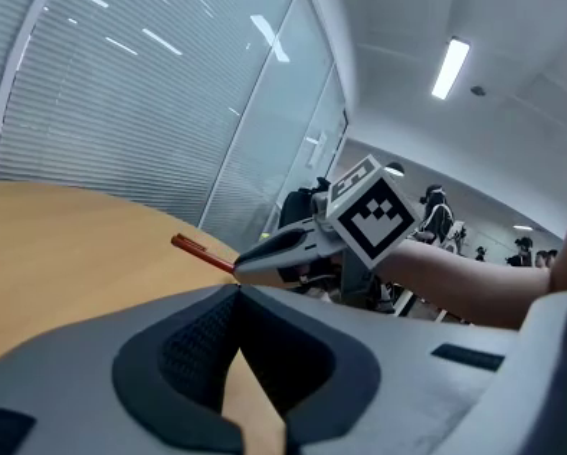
The camera is separated from the surface at (308, 166) by 2.7 metres.
The camera is separated from the surface at (406, 49) by 2.4 metres.
The camera is separated from the surface at (313, 68) by 1.6 metres.
The camera is separated from the surface at (353, 107) by 3.3 metres.
The camera is separated from the surface at (348, 205) by 0.2 metres.
